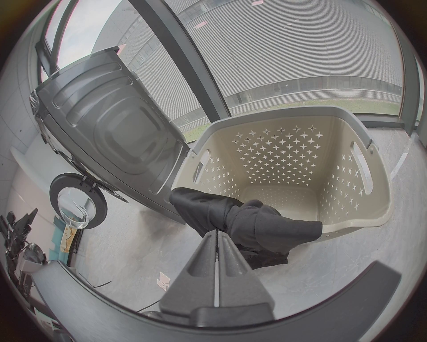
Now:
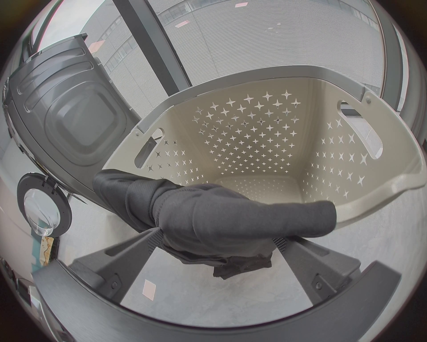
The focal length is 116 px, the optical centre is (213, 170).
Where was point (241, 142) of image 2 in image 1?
[271, 160]
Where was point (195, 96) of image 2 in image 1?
[237, 124]
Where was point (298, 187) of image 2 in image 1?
[316, 199]
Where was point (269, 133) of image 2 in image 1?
[295, 155]
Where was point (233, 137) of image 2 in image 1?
[265, 156]
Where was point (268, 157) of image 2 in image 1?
[293, 172]
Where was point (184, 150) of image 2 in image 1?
[224, 165]
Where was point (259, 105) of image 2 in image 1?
[289, 135]
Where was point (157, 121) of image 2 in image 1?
[205, 144]
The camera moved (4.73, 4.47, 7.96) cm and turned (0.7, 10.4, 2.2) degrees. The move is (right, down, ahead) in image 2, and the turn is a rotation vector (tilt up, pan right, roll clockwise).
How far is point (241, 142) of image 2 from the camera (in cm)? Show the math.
Same point in image 1: (271, 160)
Lens distortion: small
With the camera's turn undone = (271, 160) rotated by (-0.7, -10.4, -2.2) degrees = (246, 160)
Parallax in y = 160 - 142 = 18 px
Pixels from centre = 160 - 170 = -10 px
Depth = (focal length * move down - pixels from centre * move ahead) / parallax = (116 * 4.47 - (-10) * 7.96) / 18 = (518.52 - (-79.6)) / 18 = 598.12 / 18 = 33.2 cm
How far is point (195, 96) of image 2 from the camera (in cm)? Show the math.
Same point in image 1: (237, 124)
Lens distortion: too large to triangulate
Depth by eye ~ 24.0 cm
